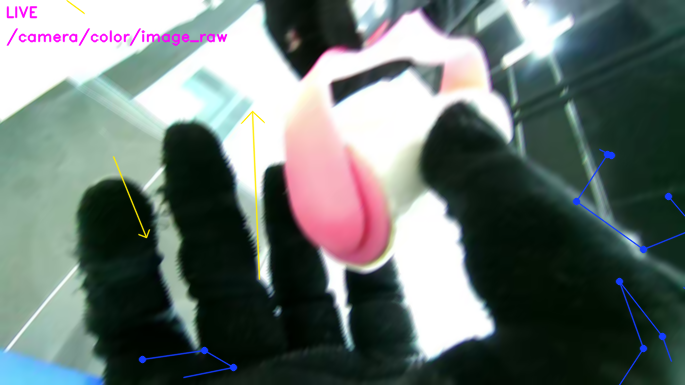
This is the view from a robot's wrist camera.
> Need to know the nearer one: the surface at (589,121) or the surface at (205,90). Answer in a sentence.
Between the surface at (589,121) and the surface at (205,90), the one that comes first in depth is the surface at (205,90).
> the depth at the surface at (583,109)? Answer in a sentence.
The range from the camera to the surface at (583,109) is 268 cm.
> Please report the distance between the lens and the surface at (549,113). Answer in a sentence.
Looking through the camera, the surface at (549,113) is about 283 cm away.
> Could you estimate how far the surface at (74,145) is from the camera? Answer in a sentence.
The depth of the surface at (74,145) is 40 cm.
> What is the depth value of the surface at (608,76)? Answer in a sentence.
In this image, the depth of the surface at (608,76) is roughly 258 cm.
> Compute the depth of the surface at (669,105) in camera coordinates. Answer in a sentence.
Along the camera's viewing axis, the surface at (669,105) is 226 cm out.
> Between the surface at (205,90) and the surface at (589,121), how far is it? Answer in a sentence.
The distance from the surface at (589,121) to the surface at (205,90) is 332 cm.
